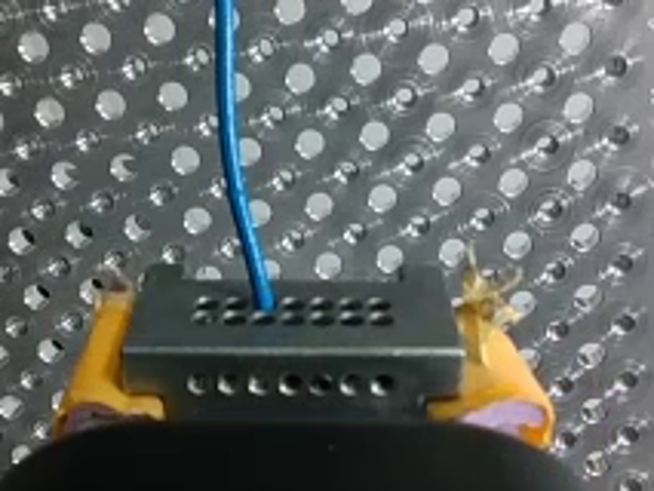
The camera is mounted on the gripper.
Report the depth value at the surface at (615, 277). The distance from the camera to the surface at (615, 277) comes out to 0.29 m.
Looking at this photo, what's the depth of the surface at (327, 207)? The surface at (327, 207) appears at a camera distance of 0.29 m.
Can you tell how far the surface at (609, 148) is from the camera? The estimated depth of the surface at (609, 148) from the camera is 0.28 m.
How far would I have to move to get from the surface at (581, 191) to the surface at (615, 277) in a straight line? Going straight from the surface at (581, 191) to the surface at (615, 277) covers 0.03 m.
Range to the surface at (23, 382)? Relative to the camera, the surface at (23, 382) sits at a depth of 0.32 m.
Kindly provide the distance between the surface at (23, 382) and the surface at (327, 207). The distance of the surface at (23, 382) from the surface at (327, 207) is about 0.13 m.
